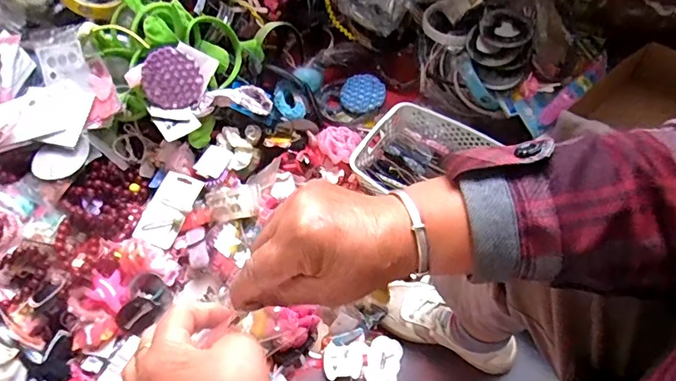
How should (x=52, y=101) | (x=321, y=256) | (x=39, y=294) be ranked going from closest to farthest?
(x=321, y=256), (x=39, y=294), (x=52, y=101)

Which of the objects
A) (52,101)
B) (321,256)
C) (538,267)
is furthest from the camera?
(52,101)

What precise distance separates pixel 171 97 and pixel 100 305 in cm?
35.2

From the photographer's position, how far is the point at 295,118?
93.5 cm

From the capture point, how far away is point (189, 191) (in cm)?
81.0

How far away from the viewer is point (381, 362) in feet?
2.440

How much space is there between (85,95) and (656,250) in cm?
84.8

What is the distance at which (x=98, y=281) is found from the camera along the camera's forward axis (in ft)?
2.458

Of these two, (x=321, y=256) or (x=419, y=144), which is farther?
(x=419, y=144)

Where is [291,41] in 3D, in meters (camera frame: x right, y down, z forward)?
(-0.108, -0.343, 1.078)

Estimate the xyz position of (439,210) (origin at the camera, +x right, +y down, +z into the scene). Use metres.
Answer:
(0.064, 0.013, 0.288)

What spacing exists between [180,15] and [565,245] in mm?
728

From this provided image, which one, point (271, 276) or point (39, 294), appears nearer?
point (271, 276)

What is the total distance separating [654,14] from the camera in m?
0.987

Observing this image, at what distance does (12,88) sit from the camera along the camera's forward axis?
84.6 centimetres

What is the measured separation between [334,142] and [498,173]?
0.648 m

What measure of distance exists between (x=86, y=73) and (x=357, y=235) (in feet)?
2.433

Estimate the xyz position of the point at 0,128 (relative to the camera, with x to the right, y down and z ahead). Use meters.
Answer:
(-0.559, -0.102, 0.793)

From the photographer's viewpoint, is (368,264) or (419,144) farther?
(419,144)

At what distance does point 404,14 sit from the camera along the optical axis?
0.986 m

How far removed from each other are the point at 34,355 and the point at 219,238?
1.008 ft

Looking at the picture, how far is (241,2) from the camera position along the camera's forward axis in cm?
98.8

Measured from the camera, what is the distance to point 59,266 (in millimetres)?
734
